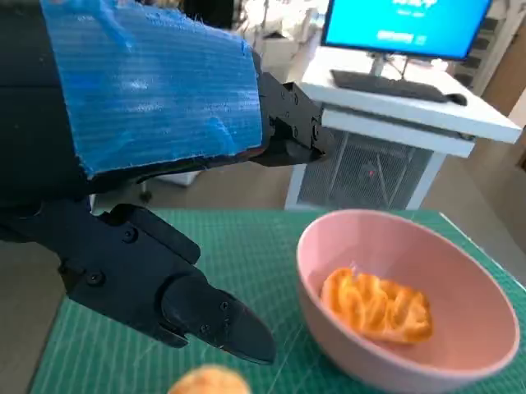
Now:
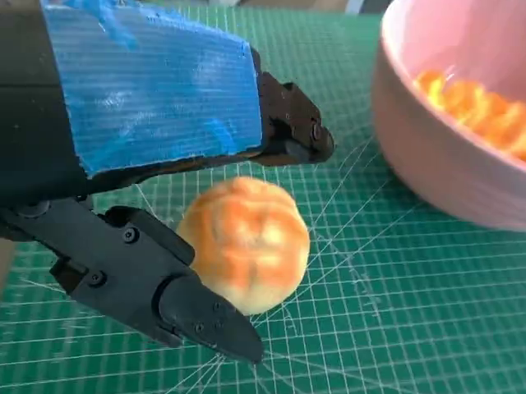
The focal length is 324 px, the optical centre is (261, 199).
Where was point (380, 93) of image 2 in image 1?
[300, 298]
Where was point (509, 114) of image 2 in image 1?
[398, 298]
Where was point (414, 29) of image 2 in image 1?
[323, 242]
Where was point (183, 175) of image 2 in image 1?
[159, 364]
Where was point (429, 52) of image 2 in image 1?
[337, 252]
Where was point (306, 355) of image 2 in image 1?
out of view
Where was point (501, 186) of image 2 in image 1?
[381, 367]
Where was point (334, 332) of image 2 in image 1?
out of view
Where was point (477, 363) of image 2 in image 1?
out of view
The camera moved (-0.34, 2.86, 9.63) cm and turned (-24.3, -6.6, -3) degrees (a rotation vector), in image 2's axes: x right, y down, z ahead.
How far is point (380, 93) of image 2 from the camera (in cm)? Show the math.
Same point in image 1: (300, 298)
Lens distortion: small
With the camera's turn undone = (300, 298) rotated by (24.3, 6.6, 3) degrees = (335, 161)
Shift in y = 161 - 93 = 68 px
Pixels from centre = 161 - 199 = -38 px
Depth = (focal length * move down - pixels from centre * move ahead) / shift = (324 * 2.86 - (-38) * 9.63) / 68 = (926.64 - (-365.94)) / 68 = 1292.58 / 68 = 19.0 cm
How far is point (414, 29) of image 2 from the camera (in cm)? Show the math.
Same point in image 1: (323, 242)
Lens distortion: small
With the camera's turn undone = (323, 242) rotated by (24.3, 6.6, 3) degrees = (367, 105)
Shift in y = 105 - 29 = 76 px
Pixels from centre = 105 - 199 = -94 px
Depth = (focal length * move down - pixels from centre * move ahead) / shift = (324 * 2.86 - (-94) * 9.63) / 76 = (926.64 - (-905.22)) / 76 = 1831.86 / 76 = 24.1 cm
